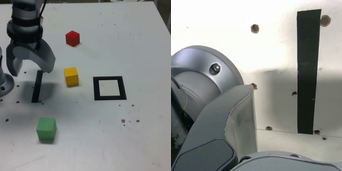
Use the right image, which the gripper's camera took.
**Question:** Could a parallel gripper set to 0.8 centimetres close around the straight black tape strip at [307, 72]?
**Answer:** no

